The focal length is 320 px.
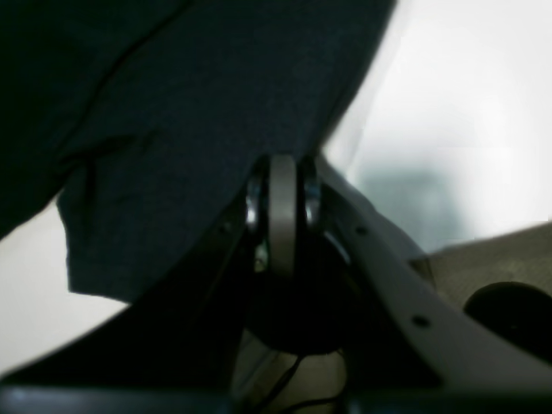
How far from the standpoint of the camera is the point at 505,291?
711 millimetres

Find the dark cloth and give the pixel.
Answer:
(181, 114)

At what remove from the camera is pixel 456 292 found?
76.6cm

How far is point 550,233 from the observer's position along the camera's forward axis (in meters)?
0.67

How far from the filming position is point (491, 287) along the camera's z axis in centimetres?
72.2

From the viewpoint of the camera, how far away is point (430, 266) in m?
0.78

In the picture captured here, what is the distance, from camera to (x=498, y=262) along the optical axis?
2.365ft

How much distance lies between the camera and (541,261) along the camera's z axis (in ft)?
2.25
